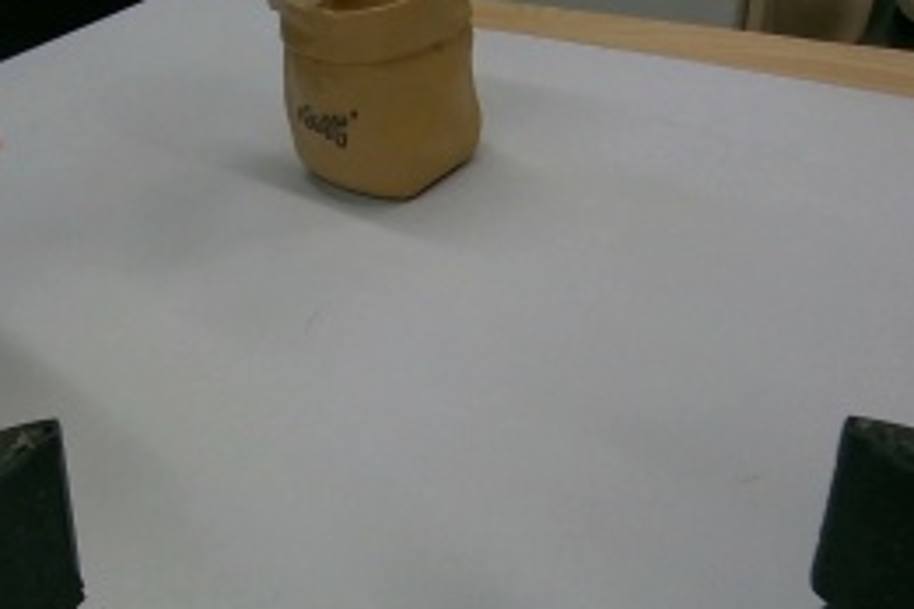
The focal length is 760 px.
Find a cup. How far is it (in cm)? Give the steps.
Location: (383, 96)
Endpoints: (285, 87), (474, 87)
Size in the image = 474 − 285 = 189 px
Physical size ≈ 7.7 cm
Depth = focal length × physical size ÷ size in the image = 760 × 7.7 ÷ 189 = 31.0 cm
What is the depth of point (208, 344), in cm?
26.9
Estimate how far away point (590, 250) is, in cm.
27.2
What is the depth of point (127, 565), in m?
0.204
